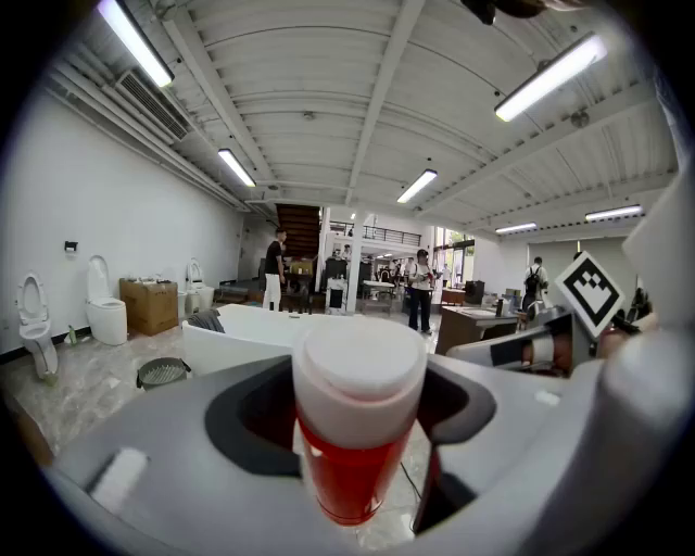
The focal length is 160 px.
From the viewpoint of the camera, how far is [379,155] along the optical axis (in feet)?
7.341

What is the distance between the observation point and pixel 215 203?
3.150 m

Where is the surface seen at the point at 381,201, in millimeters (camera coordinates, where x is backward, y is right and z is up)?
(-3992, 800, 1956)

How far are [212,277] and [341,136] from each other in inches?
166.24

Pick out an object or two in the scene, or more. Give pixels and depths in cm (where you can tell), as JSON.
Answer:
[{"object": "bottle", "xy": [355, 457]}, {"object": "white cap", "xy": [359, 367]}, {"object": "bathtub", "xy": [249, 330], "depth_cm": 145.1}]

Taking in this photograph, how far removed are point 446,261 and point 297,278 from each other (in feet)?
18.539

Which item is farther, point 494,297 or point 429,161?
point 494,297

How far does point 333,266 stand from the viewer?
4207mm

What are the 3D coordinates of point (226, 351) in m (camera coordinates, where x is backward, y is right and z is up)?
(-0.852, -0.795, -0.477)

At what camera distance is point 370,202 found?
4067 millimetres

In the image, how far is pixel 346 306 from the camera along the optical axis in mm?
4090

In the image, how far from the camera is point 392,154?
2.152 metres

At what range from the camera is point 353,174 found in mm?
2586

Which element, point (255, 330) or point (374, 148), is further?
point (374, 148)

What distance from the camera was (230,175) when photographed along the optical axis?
107.71 inches

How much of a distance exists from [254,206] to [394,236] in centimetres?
484.3

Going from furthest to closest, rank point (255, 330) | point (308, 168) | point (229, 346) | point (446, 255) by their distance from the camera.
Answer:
point (446, 255) > point (308, 168) > point (255, 330) > point (229, 346)

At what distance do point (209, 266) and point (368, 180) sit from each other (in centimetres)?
419.8
